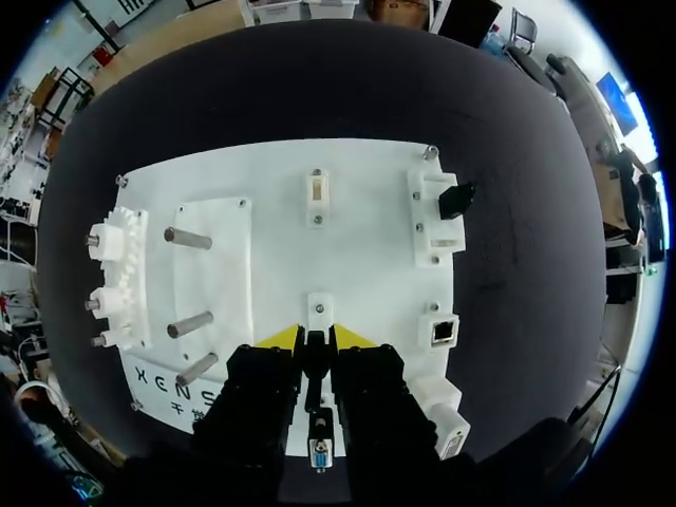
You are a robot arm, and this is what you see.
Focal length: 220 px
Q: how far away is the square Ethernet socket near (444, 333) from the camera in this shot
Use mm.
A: About 119 millimeters.
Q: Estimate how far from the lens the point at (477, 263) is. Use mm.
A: About 147 millimeters.
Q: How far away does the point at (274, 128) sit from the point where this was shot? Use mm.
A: About 157 millimeters.
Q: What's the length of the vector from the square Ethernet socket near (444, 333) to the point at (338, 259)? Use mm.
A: About 84 millimeters.
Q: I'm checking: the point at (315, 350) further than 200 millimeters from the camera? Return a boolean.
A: False
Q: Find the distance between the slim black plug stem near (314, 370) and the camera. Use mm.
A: About 83 millimeters.
